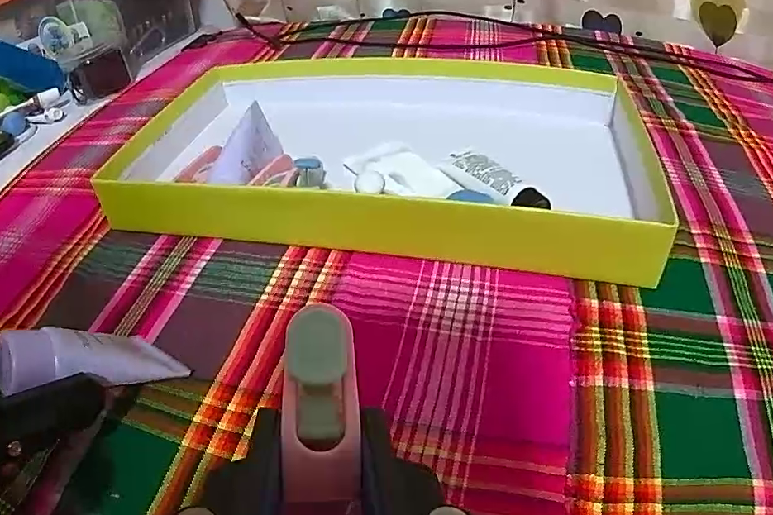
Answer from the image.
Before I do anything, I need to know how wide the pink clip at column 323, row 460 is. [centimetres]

1.8 centimetres.

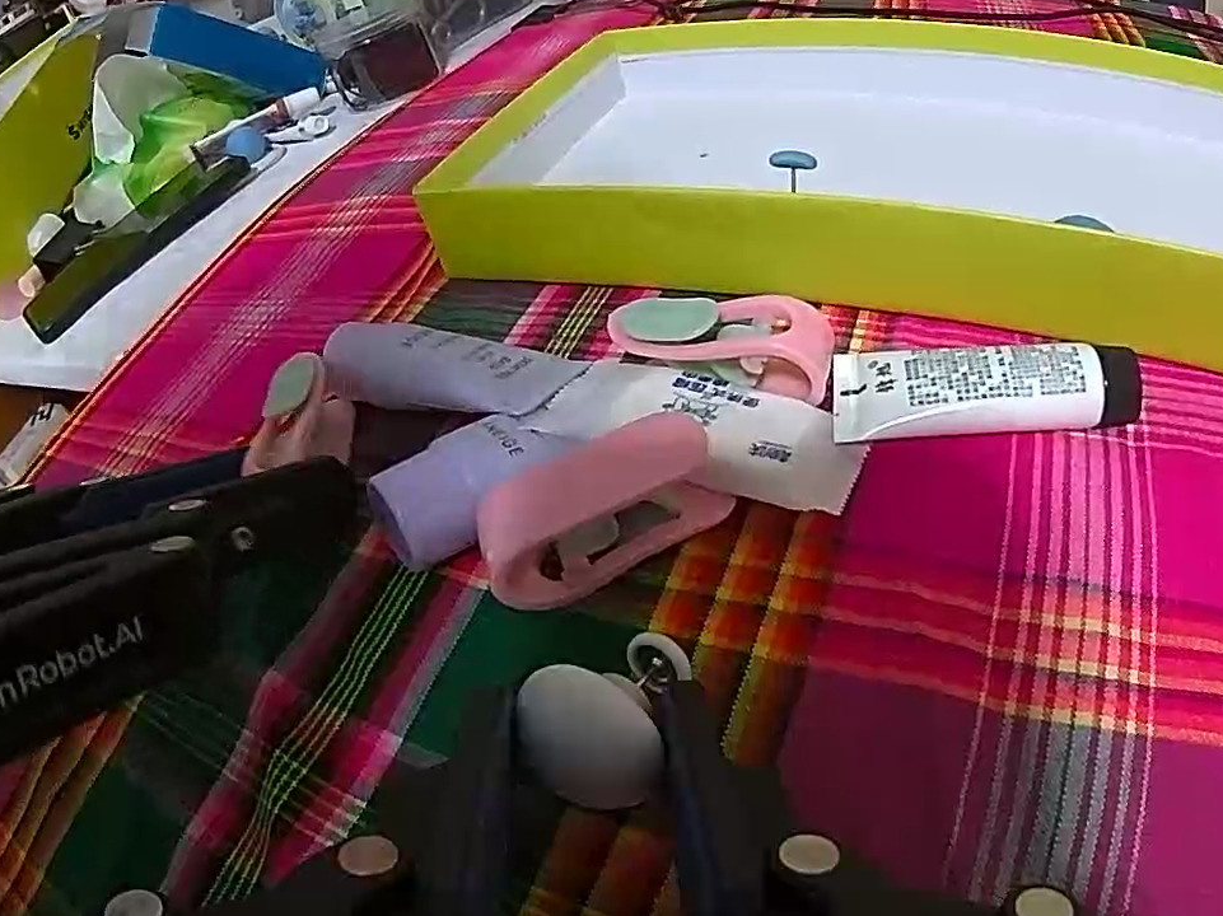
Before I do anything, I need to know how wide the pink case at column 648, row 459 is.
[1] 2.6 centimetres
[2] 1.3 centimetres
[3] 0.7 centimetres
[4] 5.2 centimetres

[1] 2.6 centimetres

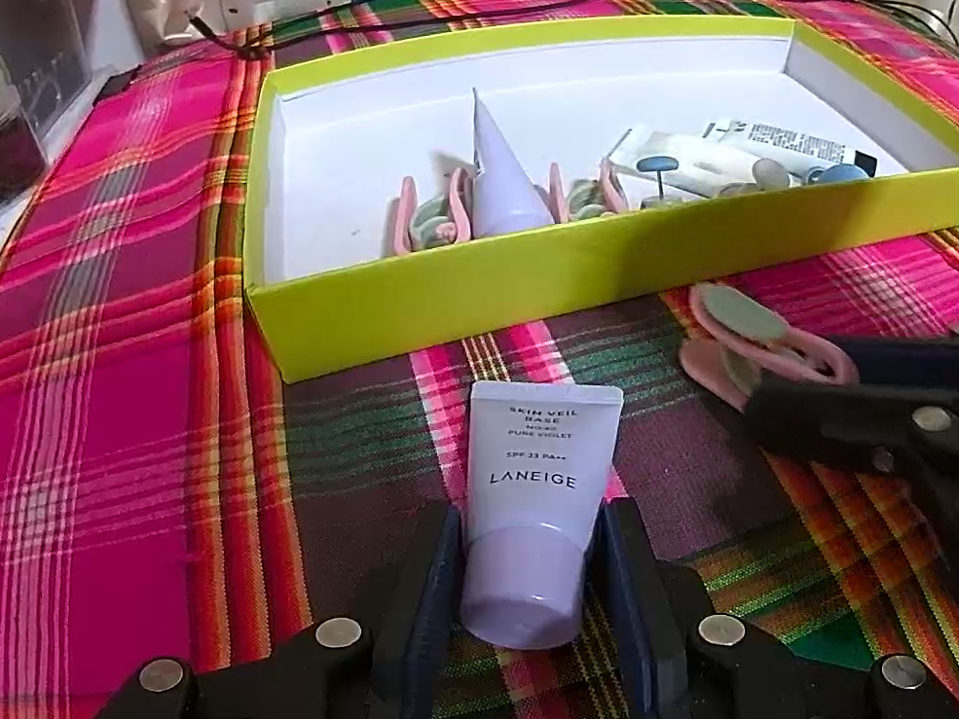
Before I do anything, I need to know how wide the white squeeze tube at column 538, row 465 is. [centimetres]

2.5 centimetres.

